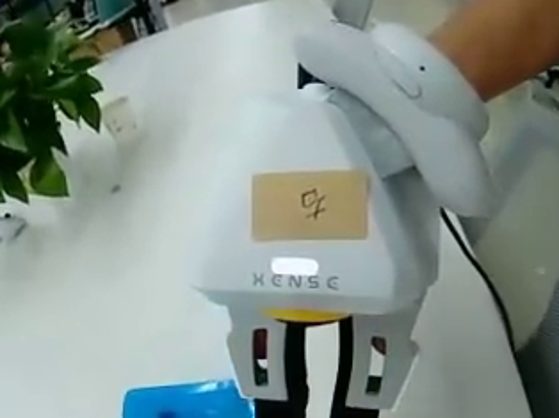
> Guess how far the spot at (x=273, y=52) is from the lens. Roughly is fine.
Approx. 36 in
> I want to know how far the spot at (x=152, y=38) is from the camera. Roughly is fine.
Approx. 57 in
> Estimate the camera's range to the spot at (x=47, y=50). Roughly is fine.
Approx. 18 in
> For this image, determine the depth of the spot at (x=84, y=408). Roughly is fine.
Approx. 13 in
> How much distance lies between the spot at (x=558, y=349) and the spot at (x=397, y=321), point to point? Roughly is fine.
Approx. 11 in
> How far away does the spot at (x=558, y=349) sit from the point where this was shot? Roughly is fine.
Approx. 11 in
> From this vantage point, how far off is the spot at (x=397, y=321)? Roughly is fine.
Approx. 6 in
> Depth estimate for the spot at (x=271, y=219), please. Roughly is fine.
Approx. 3 in
